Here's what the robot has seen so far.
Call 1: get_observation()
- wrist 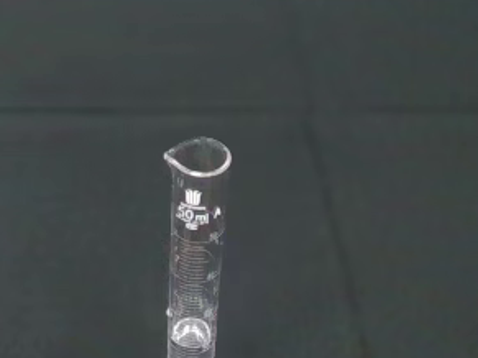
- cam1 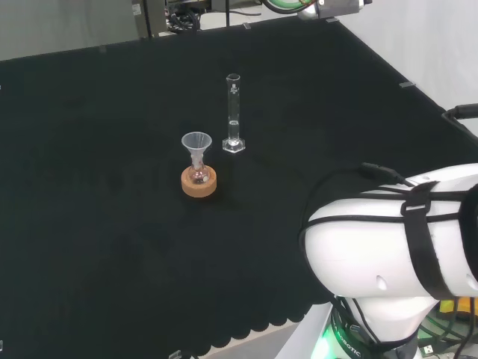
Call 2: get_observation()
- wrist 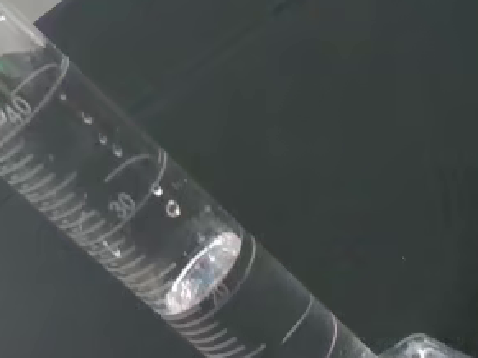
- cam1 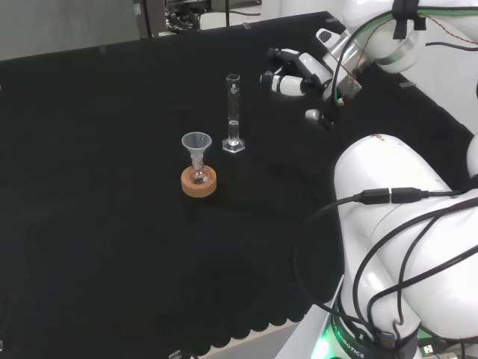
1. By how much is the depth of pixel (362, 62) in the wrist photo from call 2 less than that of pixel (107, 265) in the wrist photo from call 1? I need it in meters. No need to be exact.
0.27m
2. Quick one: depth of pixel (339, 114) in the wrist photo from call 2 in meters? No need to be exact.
0.39m
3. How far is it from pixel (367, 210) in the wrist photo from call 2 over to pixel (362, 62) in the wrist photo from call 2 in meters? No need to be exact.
0.09m
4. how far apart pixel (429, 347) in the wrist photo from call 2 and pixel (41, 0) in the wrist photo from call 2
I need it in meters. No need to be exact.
1.53m
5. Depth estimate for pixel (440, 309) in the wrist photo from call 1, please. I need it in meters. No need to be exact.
0.67m
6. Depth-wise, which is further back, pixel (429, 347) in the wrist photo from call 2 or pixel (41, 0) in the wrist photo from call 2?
Pixel (41, 0) in the wrist photo from call 2
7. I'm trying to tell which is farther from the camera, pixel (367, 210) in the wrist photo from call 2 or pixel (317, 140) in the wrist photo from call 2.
Pixel (317, 140) in the wrist photo from call 2
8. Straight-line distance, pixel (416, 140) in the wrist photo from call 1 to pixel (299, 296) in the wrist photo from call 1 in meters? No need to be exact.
0.20m
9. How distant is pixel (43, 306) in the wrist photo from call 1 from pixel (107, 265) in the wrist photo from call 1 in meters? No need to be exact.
0.05m
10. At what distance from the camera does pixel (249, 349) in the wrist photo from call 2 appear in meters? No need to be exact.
0.21m
